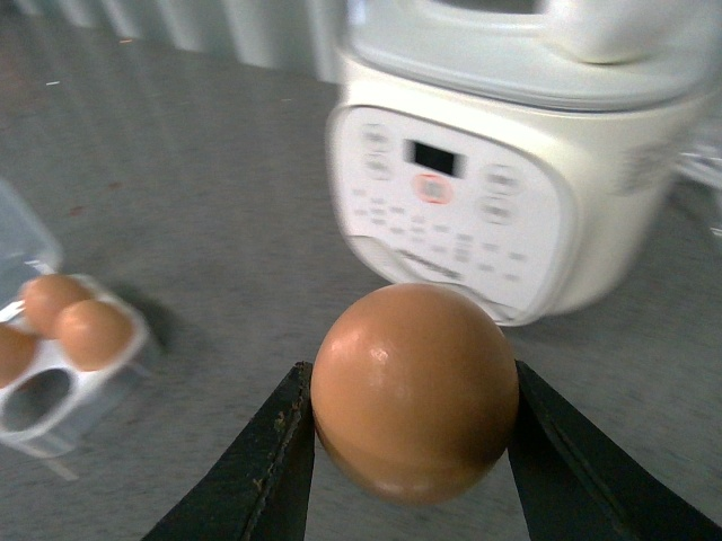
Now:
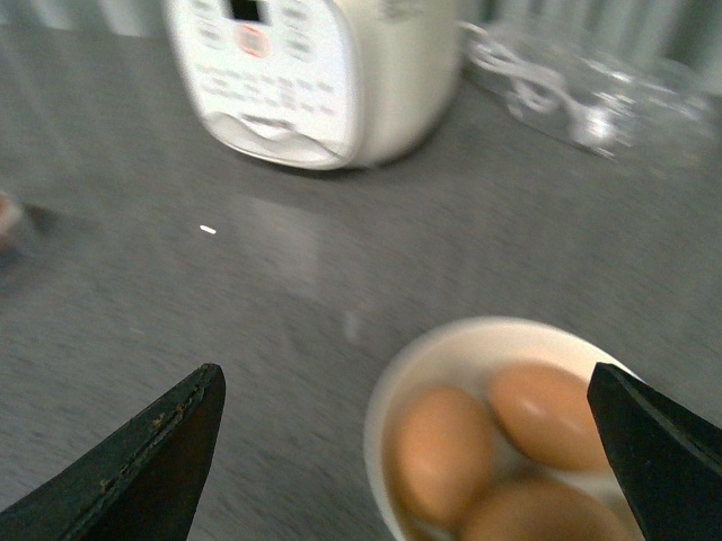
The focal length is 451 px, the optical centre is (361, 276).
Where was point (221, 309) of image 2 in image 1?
hidden
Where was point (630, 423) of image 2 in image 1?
on the gripper
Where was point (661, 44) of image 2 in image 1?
out of view
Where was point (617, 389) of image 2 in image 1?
on the gripper
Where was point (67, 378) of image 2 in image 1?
out of view
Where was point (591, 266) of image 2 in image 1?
out of view
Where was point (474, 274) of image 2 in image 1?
hidden
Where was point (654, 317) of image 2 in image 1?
out of view
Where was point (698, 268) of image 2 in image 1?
out of view
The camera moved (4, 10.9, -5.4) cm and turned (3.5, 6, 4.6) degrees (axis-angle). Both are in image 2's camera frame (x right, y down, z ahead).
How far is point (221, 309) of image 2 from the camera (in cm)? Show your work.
Match in image 1: hidden, so can't triangulate
Depth by eye ≈ 29.9 cm
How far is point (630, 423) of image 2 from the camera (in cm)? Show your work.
Match in image 1: it moves with the camera, so can't triangulate
Depth by eye ≈ 8.7 cm
